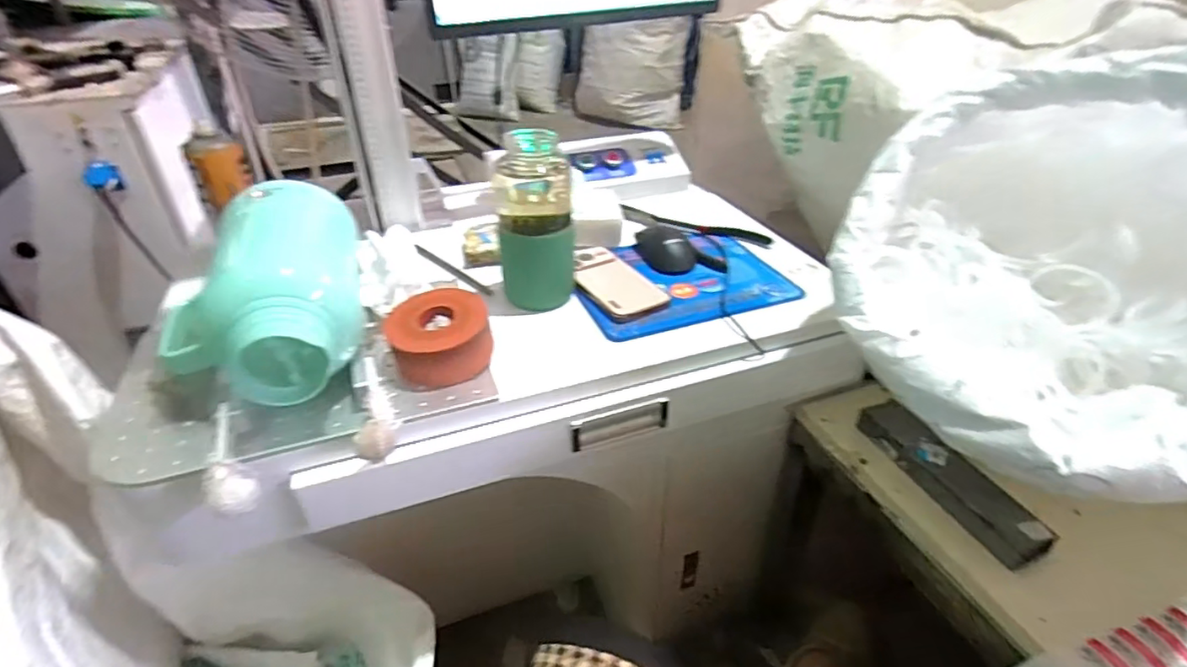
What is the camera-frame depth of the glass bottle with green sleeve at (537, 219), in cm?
65.8
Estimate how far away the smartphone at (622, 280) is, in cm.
72.1
